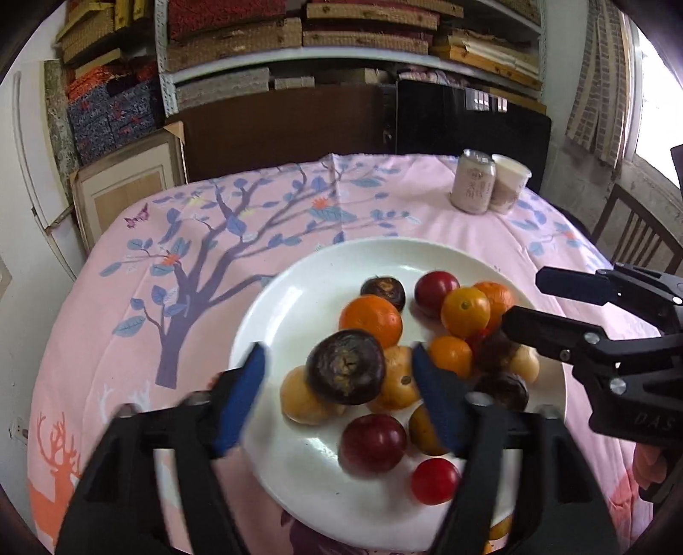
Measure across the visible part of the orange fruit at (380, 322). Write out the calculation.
Real size ~ 4.3 cm
Endpoints: (345, 307), (402, 331)
Apparent size = sqrt((402 - 345)**2 + (331 - 307)**2) = 62 px
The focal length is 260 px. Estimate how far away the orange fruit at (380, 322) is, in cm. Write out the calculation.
Depth = focal length * real size / apparent size = 260 * 4.3 / 62 = 18.0 cm
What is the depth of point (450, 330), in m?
0.17
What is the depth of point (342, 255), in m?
0.24
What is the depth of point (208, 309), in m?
0.23
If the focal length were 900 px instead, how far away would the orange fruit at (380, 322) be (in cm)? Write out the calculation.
Depth = focal length * real size / apparent size = 900 * 4.3 / 62 = 62.4 cm
